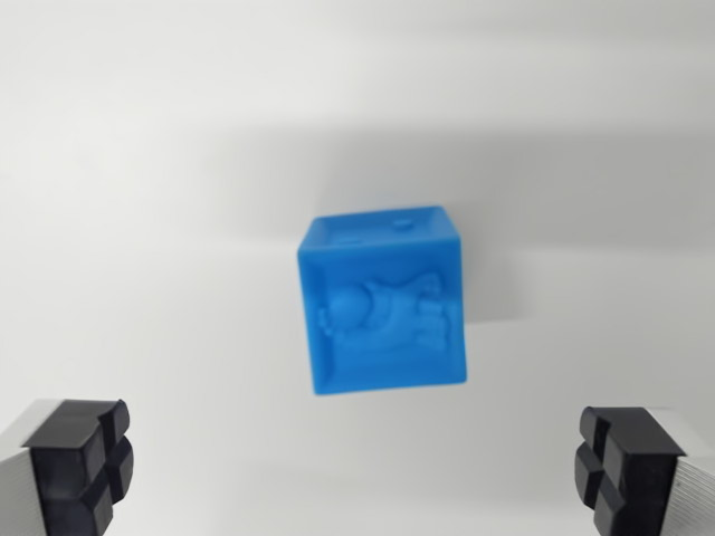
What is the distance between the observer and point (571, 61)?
0.217 meters

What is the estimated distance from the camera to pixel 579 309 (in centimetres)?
24.4

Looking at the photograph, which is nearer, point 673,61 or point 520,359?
point 673,61

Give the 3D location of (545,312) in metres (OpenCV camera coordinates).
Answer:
(0.077, 0.018, 0.244)

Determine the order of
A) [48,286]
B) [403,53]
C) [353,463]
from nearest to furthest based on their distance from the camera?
[403,53] → [48,286] → [353,463]

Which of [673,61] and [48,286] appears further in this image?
[48,286]

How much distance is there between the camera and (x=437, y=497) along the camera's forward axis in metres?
0.270

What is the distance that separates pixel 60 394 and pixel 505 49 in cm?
24.0

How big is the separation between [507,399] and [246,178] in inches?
5.90

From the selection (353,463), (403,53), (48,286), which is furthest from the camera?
(353,463)

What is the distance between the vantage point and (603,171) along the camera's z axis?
0.228 m

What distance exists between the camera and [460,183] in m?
0.229

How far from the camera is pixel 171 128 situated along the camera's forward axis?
225 mm

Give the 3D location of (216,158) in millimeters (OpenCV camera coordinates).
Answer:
(-60, -45, 228)

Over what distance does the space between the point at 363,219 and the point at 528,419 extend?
0.394ft

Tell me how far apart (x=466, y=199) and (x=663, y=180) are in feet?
0.257

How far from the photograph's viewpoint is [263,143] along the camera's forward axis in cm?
22.6

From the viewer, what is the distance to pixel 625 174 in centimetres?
22.8

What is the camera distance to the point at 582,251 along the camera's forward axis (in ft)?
0.777

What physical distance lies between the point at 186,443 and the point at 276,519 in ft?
0.189

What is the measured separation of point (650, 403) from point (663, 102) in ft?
0.428

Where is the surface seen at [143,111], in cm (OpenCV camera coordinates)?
(-8.7, -6.2, 22.3)

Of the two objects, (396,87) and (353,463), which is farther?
(353,463)
